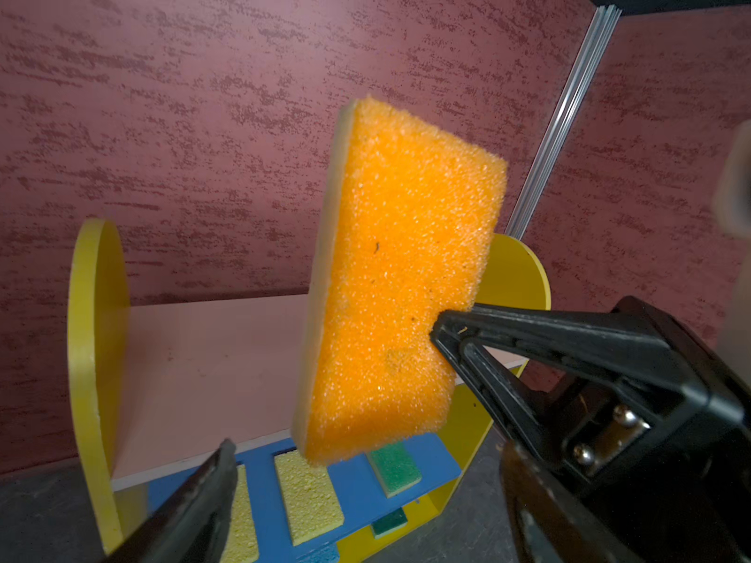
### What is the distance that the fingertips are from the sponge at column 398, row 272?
approximately 2.3 in

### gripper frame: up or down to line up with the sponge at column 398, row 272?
up

